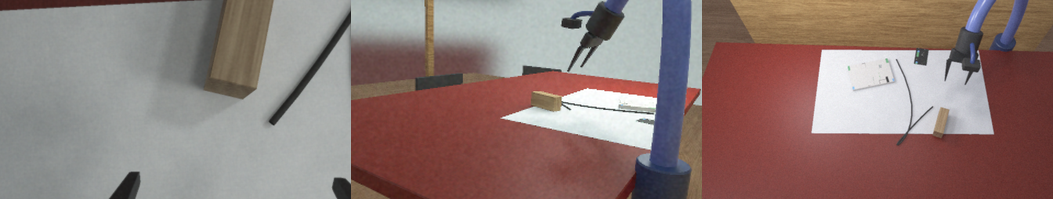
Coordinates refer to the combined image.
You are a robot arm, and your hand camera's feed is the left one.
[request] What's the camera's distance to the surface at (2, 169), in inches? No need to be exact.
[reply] roughly 9 inches
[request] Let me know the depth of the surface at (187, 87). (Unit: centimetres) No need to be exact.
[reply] roughly 25 centimetres
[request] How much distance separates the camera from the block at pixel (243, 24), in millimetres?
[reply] roughly 212 millimetres
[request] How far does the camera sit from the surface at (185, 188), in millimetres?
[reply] roughly 236 millimetres
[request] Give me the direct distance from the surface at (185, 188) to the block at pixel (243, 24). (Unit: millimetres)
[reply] roughly 131 millimetres
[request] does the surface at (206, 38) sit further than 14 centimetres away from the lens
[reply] yes
